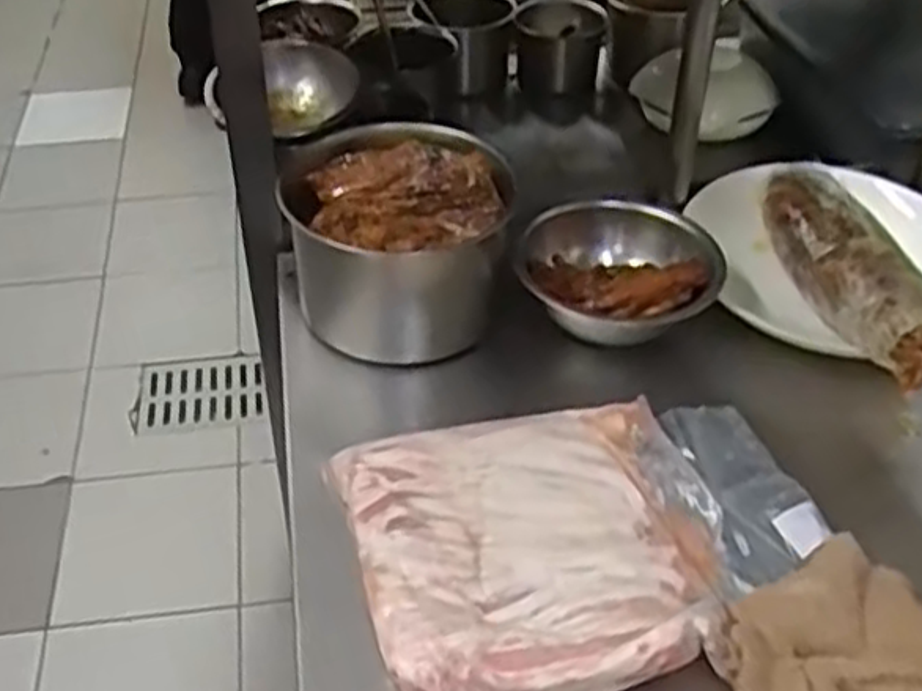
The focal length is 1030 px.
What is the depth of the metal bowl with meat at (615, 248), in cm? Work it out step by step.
Opposite edges: (514, 269), (726, 269)
Physical size ≈ 18.4 cm
Size in the image = 726 − 514 = 212 px
Depth = focal length × physical size / size in the image = 1030 × 18.4 / 212 = 89.4 cm
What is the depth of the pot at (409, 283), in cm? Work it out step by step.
Opposite edges: (395, 122), (395, 366)
Physical size ≈ 21.9 cm
Size in the image = 366 − 122 = 244 px
Depth = focal length × physical size / size in the image = 1030 × 21.9 / 244 = 92.4 cm
